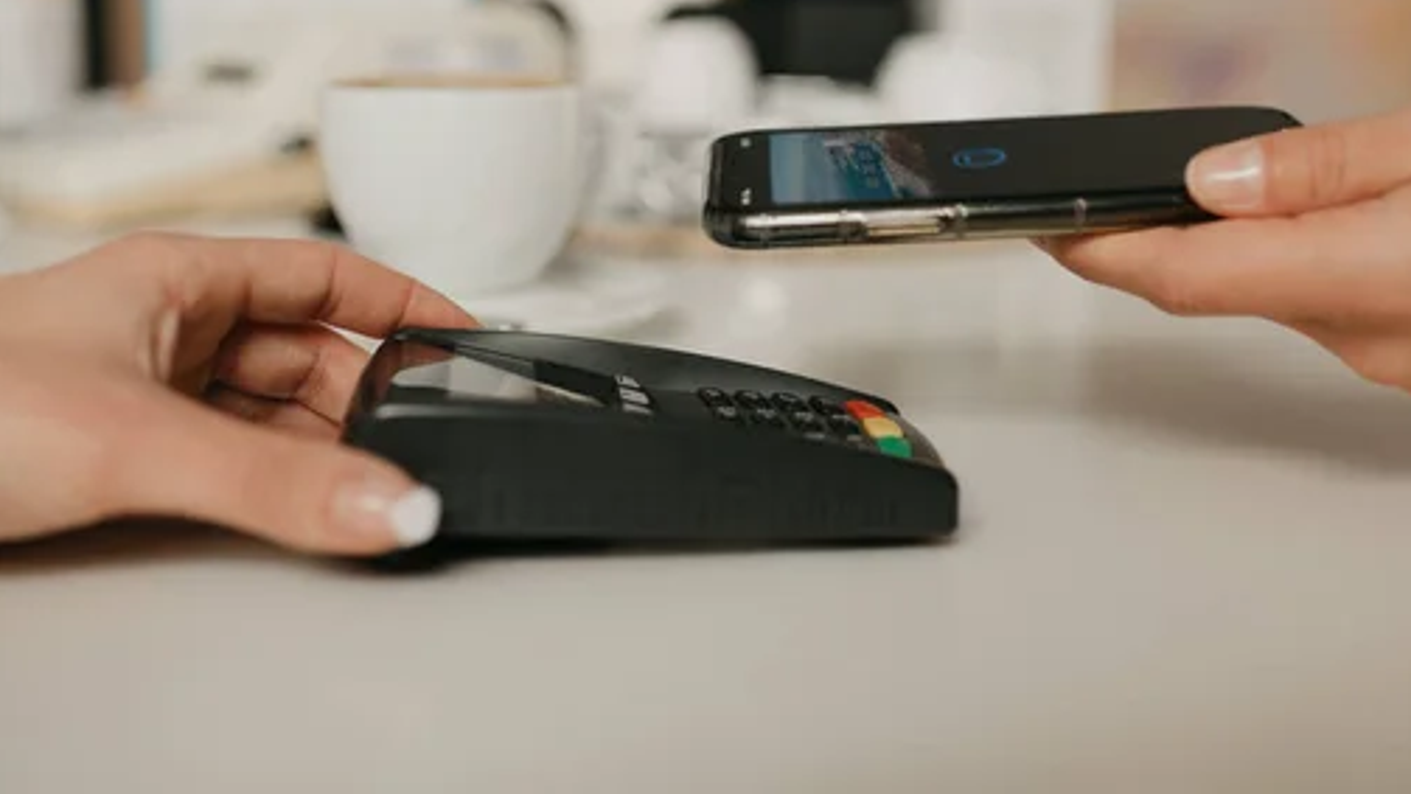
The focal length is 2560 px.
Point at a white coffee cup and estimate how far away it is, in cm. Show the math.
Location: (458, 175)
Opposite edges: (323, 158), (590, 189)
Span in pixels = √((590 − 323)² + (189 − 158)²) = 269 px
True span ≈ 8.7 cm
Depth = focal length × true span / span in pixels = 2560 × 8.7 / 269 = 82.8 cm
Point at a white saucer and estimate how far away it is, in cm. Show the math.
Location: (579, 298)
Opposite edges: (469, 310), (666, 290)
Span in pixels = √((666 − 469)² + (310 − 290)²) = 198 px
True span ≈ 6.3 cm
Depth = focal length × true span / span in pixels = 2560 × 6.3 / 198 = 81.5 cm
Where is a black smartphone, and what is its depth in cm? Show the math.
Location: (963, 175)
Opposite edges: (711, 197), (1294, 124)
Span in pixels = √((1294 − 711)² + (197 − 124)²) = 588 px
True span ≈ 15.2 cm
Depth = focal length × true span / span in pixels = 2560 × 15.2 / 588 = 66.2 cm
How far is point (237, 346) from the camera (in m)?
0.663
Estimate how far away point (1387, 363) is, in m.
0.663
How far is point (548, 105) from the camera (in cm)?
83.9
